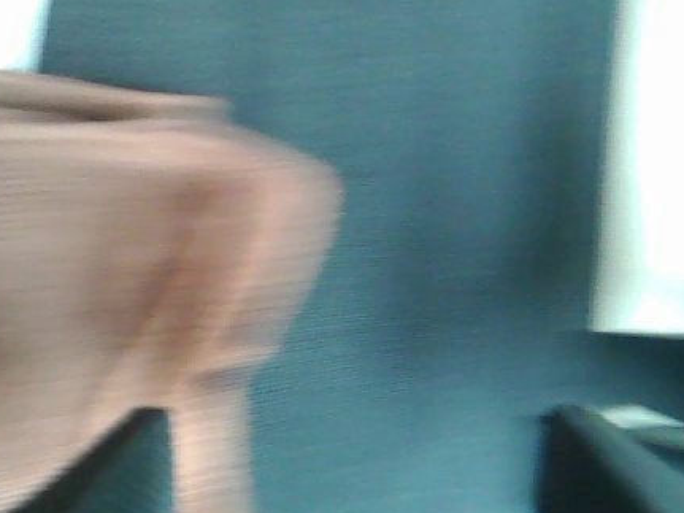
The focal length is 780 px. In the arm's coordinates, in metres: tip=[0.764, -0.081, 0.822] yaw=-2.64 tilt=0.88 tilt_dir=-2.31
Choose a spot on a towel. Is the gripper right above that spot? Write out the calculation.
Towel: at (46, 310)
Spot straight below the gripper: (60, 367)
Offset right in the image ≈ -0.003 m
Offset up in the image ≈ 0.013 m
Image right, in the arm's axes = (cos(yaw), sin(yaw)) = (cos(-2.64), sin(-2.64)) = (-0.877, -0.481)
Image up, in the arm's axes = (-sin(yaw), cos(yaw)) = (0.481, -0.877)
Move = offset right * image right + offset up * image up = -0.003 * (-0.877, -0.481) + 0.013 * (0.481, -0.877) = (0.009, -0.010) m
New position = tip + move = (0.764, -0.081) + (0.009, -0.010) = (0.773, -0.091) m
Length of the move = sqrt(0.009^2 + (-0.010)^2) = 0.013 m
Lined up (within 0.02 m)? 0.013 < 0.02, so yes
